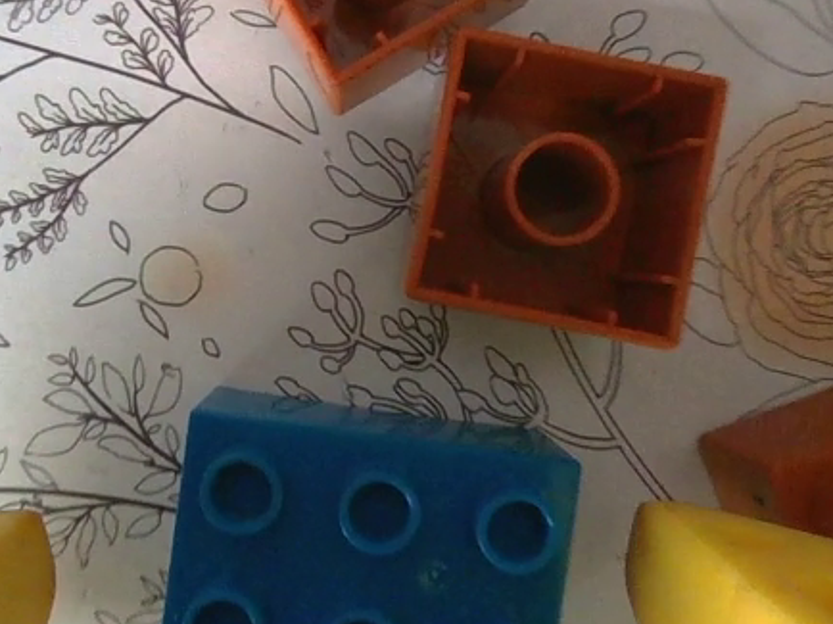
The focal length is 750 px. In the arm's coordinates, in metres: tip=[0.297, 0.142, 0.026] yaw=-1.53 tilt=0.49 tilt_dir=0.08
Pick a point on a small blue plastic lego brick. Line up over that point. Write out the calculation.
Small blue plastic lego brick: pixel (373, 578)
Going straight down, the gripper lands at: (341, 546)
Offset right in the picture ≈ 0.004 m
Offset up in the picture ≈ -0.002 m
Picture right, in the arm's axes = (cos(yaw), sin(yaw)) = (cos(-1.53), sin(-1.53)) = (0.041, -0.999)
Picture up, in the arm's axes = (-sin(yaw), cos(yaw)) = (0.999, 0.041)
Move = offset right · picture right + offset up · picture up = 0.004 · (0.041, -0.999) + (-0.002) · (0.999, 0.041) = (-0.002, -0.004) m
New position = tip + move = (0.297, 0.142) + (-0.002, -0.004) = (0.295, 0.138) m
Length of the move = √((-0.002)² + (-0.004)²) = 0.004 m
Lined up before moving (within 0.02 m)? 0.004 < 0.02, so yes
